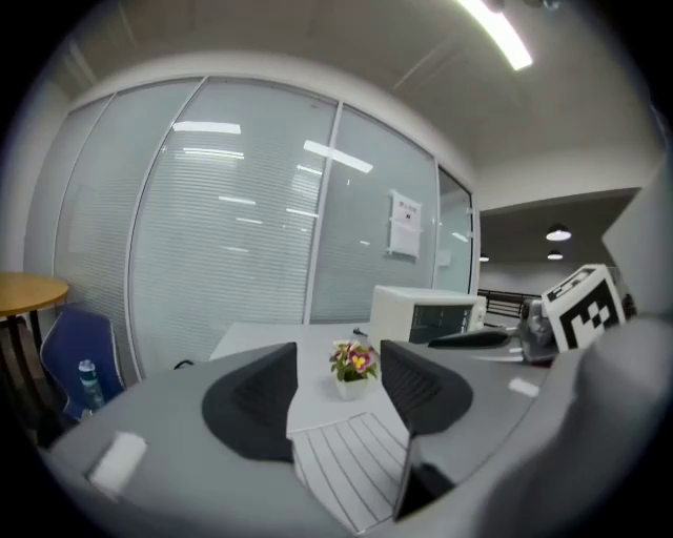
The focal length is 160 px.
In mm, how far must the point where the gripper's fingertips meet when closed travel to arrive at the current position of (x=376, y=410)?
347

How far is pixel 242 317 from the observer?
714 mm

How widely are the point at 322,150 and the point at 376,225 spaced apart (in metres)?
0.597

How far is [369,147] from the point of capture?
39.07 inches

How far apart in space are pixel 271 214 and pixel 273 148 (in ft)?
1.340

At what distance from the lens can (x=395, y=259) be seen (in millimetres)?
1093

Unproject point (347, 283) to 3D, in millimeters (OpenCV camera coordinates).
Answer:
(52, 100, 951)

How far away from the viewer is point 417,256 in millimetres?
1179

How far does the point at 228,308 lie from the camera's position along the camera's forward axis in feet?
2.259

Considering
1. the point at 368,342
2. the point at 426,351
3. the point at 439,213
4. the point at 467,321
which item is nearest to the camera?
the point at 426,351

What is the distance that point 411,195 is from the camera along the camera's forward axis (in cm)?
114.9

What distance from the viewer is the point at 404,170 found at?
1121mm

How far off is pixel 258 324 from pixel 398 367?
0.802 meters

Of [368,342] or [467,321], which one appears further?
[368,342]

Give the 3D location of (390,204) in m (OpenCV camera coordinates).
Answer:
(0.371, -0.448, 1.065)

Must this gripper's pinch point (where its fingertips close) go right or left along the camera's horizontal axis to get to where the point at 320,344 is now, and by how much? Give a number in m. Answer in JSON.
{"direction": "left", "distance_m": 0.086}

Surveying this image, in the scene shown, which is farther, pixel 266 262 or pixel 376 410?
pixel 266 262

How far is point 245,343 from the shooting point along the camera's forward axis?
512mm

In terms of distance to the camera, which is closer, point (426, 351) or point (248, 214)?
point (426, 351)

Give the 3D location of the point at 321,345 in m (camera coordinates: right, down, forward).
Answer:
(-0.073, 0.325, 0.612)

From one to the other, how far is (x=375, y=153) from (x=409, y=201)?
442mm

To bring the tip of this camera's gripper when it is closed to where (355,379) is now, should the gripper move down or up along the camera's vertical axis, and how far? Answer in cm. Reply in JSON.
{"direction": "down", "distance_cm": 21.2}

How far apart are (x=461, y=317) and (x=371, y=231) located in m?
0.703

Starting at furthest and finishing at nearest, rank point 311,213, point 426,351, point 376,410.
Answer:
1. point 311,213
2. point 376,410
3. point 426,351

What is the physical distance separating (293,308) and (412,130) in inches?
73.37

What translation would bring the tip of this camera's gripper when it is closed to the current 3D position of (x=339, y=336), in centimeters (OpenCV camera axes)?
(-0.7, 28.1, 60.6)

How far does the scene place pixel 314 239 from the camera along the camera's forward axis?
2.789 ft
